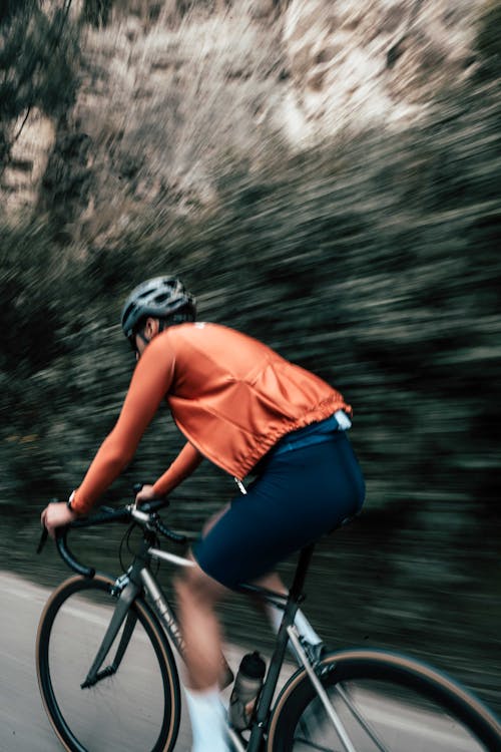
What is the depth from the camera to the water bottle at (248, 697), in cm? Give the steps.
Edges: (257, 652), (234, 729)
Actual size across the view ≈ 27.4 cm
Size in pixels = √((257 - 234)² + (729 - 652)²) = 80 px
Focal length ≈ 640 px
Distance = focal length × actual size / size in pixels = 640 × 27.4 / 80 = 219.2 cm
